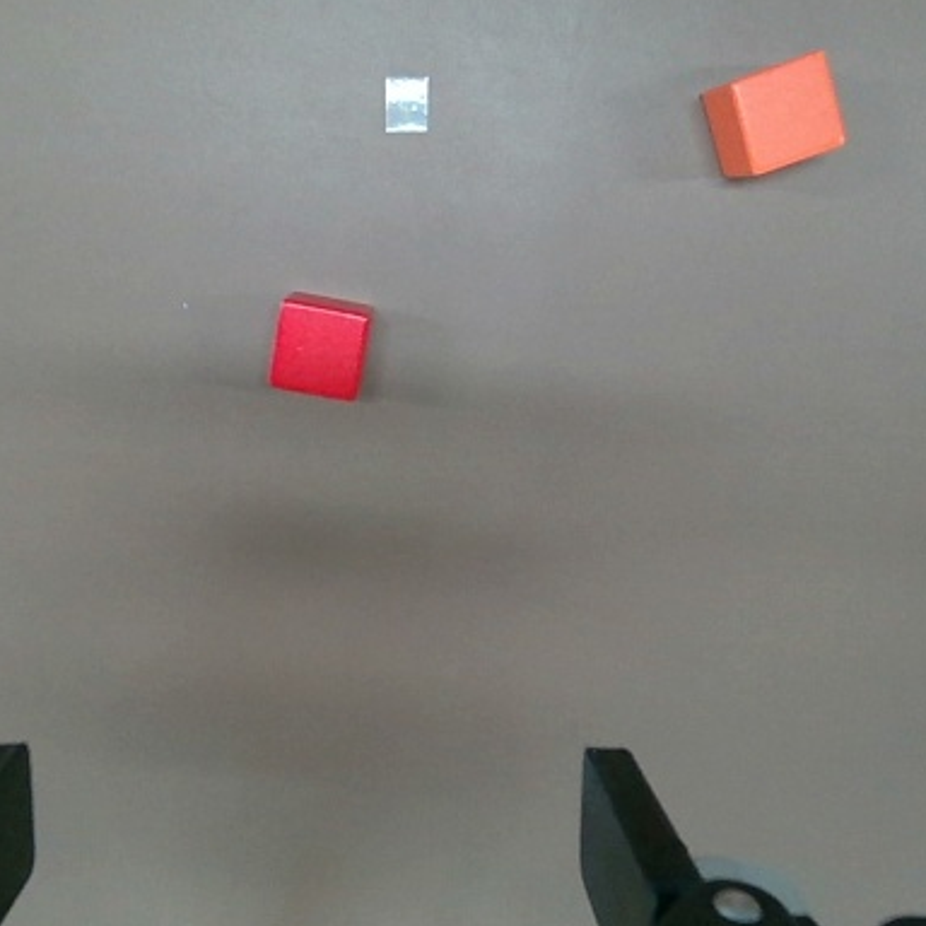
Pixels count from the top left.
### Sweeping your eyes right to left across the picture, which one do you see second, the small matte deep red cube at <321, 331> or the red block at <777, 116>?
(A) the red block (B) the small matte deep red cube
(B) the small matte deep red cube

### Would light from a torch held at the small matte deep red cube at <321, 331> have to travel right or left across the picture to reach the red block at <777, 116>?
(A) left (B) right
(B) right

